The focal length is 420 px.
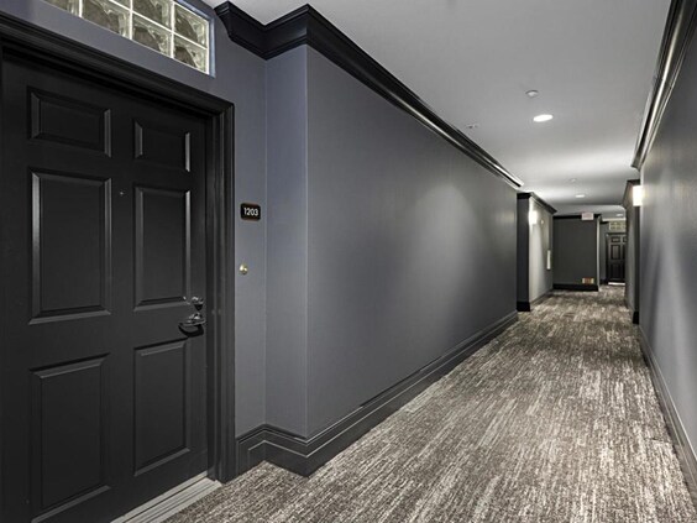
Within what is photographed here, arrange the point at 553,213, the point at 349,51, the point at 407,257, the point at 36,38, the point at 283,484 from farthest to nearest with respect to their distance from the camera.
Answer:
the point at 553,213 → the point at 407,257 → the point at 349,51 → the point at 283,484 → the point at 36,38

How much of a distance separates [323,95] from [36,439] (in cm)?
188

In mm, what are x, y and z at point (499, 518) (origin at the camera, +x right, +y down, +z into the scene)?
(612, 1037, 1692)

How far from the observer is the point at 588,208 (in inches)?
422

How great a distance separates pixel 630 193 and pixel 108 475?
7.41 m

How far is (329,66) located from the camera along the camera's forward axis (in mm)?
2248

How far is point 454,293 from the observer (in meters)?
4.09

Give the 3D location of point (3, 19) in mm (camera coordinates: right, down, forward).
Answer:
(-1041, -731, 1293)

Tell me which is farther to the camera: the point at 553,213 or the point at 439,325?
the point at 553,213

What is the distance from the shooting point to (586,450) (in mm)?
2276

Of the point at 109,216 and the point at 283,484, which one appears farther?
the point at 283,484

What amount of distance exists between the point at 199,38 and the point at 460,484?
239 centimetres

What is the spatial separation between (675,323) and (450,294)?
1768 mm

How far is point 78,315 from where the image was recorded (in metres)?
1.57

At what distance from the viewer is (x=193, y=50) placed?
6.31 ft

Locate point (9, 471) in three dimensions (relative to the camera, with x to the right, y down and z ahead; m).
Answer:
(-1.09, 0.68, 1.38)

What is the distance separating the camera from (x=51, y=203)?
4.89ft

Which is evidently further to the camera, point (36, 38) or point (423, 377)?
point (423, 377)

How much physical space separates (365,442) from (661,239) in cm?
269

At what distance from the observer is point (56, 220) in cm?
151

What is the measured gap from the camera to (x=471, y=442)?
2.40 meters

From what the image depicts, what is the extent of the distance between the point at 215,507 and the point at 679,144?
3091mm

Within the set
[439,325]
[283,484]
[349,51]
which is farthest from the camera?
[439,325]
